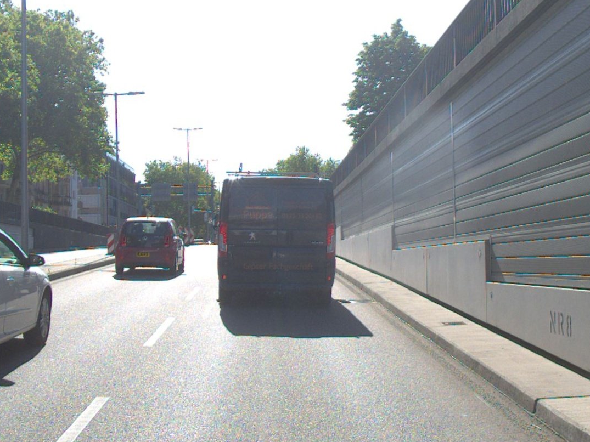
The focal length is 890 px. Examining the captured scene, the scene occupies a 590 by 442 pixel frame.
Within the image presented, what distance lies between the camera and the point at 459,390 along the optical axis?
8006 mm

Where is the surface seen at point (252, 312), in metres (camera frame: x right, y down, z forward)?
(-0.69, 1.42, 14.40)

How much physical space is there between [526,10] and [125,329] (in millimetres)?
6534

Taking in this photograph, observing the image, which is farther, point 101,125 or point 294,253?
point 101,125

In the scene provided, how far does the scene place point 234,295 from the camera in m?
15.3

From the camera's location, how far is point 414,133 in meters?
16.6

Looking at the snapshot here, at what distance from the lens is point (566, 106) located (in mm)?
8413

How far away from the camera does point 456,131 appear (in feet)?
43.0

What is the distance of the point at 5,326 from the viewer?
28.2 feet

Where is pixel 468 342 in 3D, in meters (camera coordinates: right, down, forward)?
(1.95, 1.31, 10.02)

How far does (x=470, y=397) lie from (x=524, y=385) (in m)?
0.47

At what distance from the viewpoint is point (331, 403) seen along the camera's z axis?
7.41 meters

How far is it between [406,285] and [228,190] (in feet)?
16.1

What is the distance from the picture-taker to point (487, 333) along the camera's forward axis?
1069cm

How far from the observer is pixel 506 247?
10541 millimetres

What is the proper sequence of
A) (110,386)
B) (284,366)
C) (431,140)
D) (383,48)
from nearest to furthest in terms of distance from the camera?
(110,386), (284,366), (431,140), (383,48)

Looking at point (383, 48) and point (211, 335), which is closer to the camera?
point (211, 335)

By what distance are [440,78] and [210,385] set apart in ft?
29.2

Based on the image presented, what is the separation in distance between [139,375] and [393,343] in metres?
3.55

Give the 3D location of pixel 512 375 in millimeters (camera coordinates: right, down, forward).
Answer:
(1967, 1330, 8038)

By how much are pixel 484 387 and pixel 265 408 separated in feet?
7.25

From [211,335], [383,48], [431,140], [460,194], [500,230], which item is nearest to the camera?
[500,230]

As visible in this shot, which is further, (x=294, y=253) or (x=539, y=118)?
(x=294, y=253)
